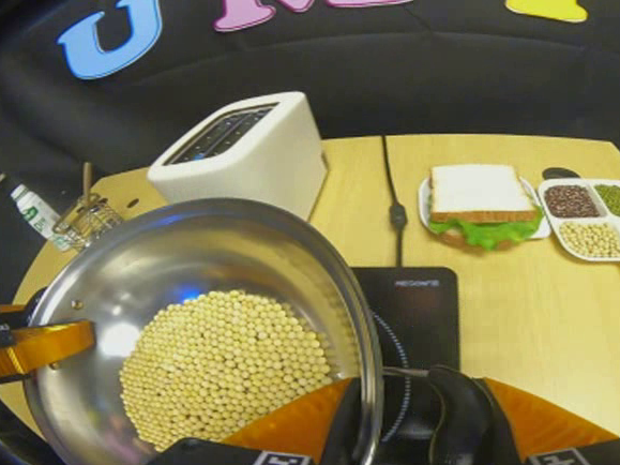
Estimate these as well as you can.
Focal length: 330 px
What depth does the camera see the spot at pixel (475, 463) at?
6.8 cm.

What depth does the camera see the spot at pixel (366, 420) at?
10.2 cm.

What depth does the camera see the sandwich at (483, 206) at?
27.1 cm.

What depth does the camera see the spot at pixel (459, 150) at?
41.5 cm.

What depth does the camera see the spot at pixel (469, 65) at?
43.8 cm.

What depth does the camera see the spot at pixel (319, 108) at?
58.9 cm.

